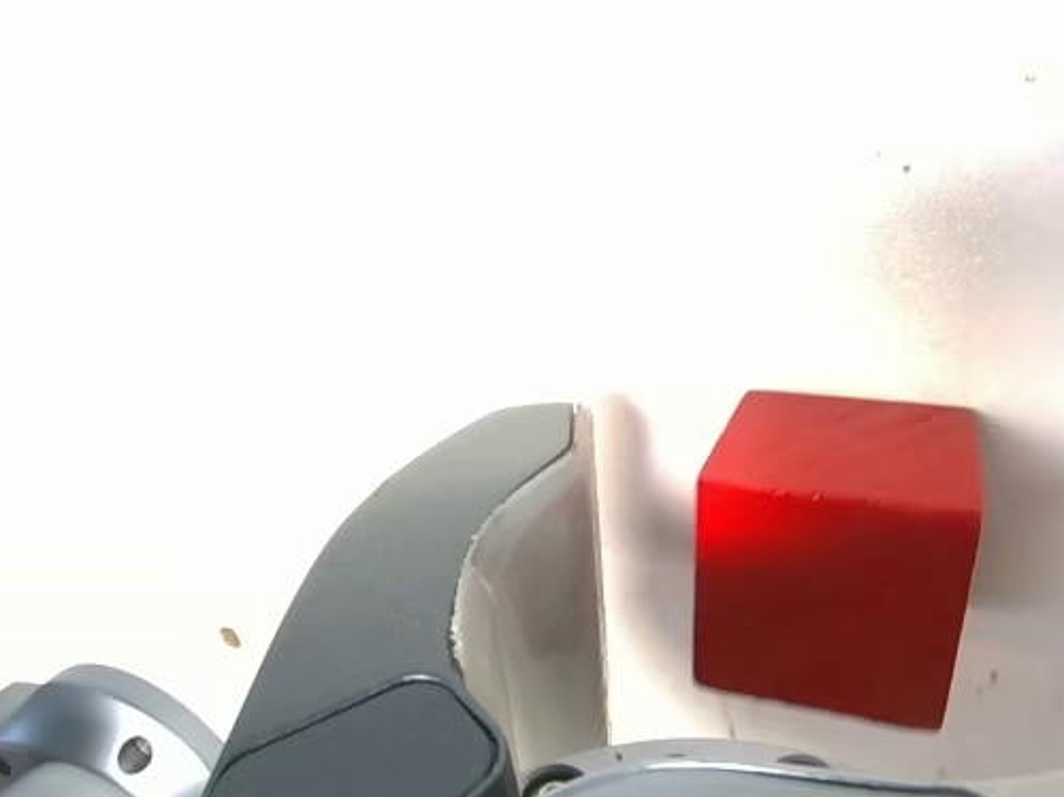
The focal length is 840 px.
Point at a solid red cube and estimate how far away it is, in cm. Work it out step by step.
Position in the image: (839, 506)
Endpoints: (697, 547), (971, 570)
Apparent span = √((971 − 697)² + (570 − 547)²) = 275 px
Actual span ≈ 3.8 cm
Depth = focal length × actual span / apparent span = 840 × 3.8 / 275 = 11.6 cm
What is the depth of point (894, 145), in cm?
13.0
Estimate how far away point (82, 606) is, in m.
0.277
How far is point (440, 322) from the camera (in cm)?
17.6
